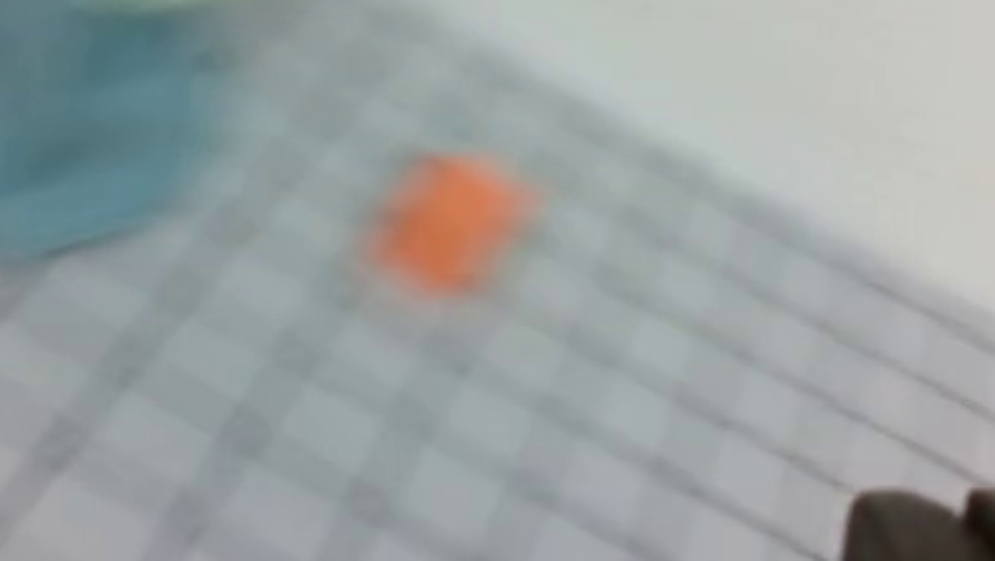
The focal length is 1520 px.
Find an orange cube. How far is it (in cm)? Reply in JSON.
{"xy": [458, 211], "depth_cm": 56.2}
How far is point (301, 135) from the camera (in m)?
0.607
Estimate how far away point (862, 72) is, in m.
0.604
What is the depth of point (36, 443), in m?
0.471
